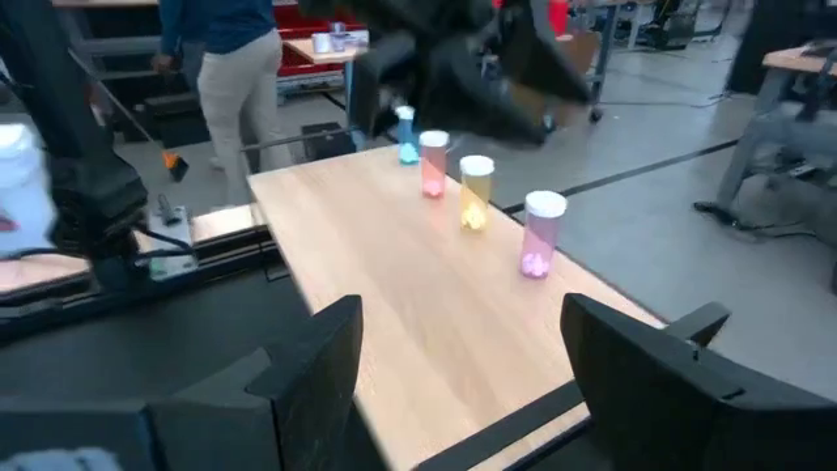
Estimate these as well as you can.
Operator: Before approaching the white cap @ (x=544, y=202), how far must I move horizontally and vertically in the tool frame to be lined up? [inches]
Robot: 3.0 inches right; 0.9 inches down
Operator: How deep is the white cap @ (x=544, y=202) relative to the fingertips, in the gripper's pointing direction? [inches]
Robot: 7.3 inches
